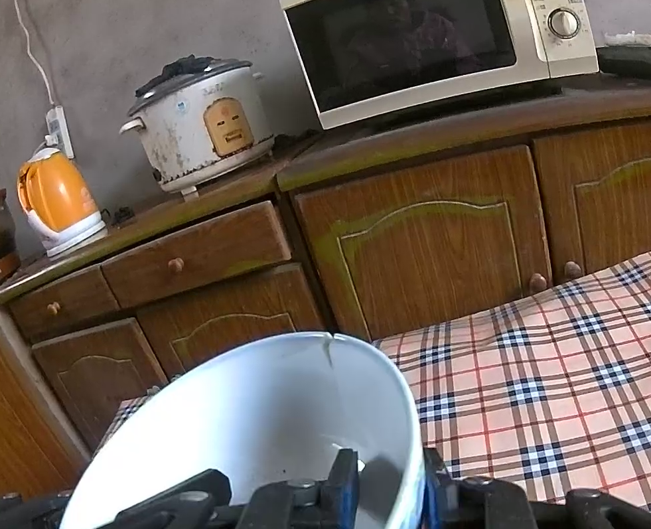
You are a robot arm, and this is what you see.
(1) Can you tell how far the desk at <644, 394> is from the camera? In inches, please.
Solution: approximately 15.9 inches
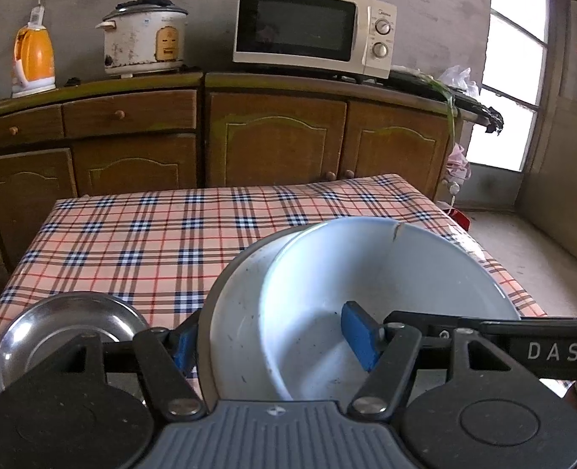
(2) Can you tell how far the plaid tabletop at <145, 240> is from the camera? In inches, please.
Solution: approximately 19.4 inches
